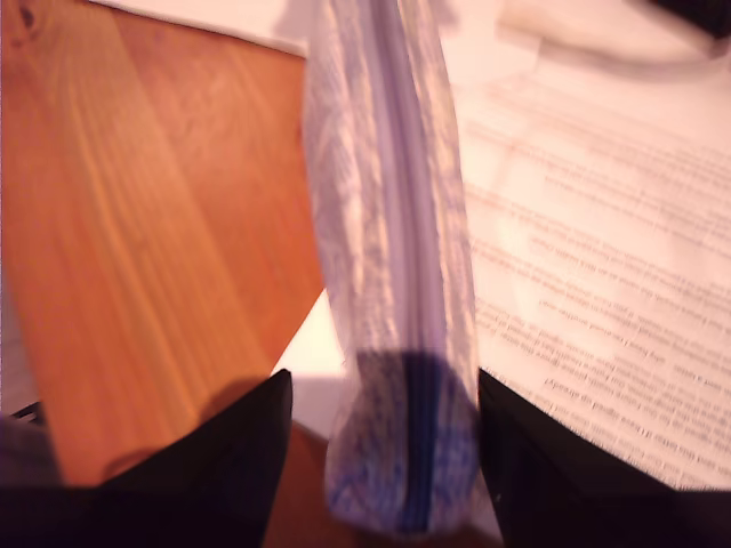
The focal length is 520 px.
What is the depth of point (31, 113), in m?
0.261
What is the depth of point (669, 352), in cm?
21.2
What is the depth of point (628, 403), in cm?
20.4
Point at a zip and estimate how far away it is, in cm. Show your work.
Pixel: (407, 193)
Endpoints: (390, 267), (438, 264)
Span in the image = sqrt((438 - 390)^2 + (267 - 264)^2) = 48 px
True span: about 1.1 cm
Distance = focal length * true span / span in the image = 520 * 1.1 / 48 = 11.9 cm
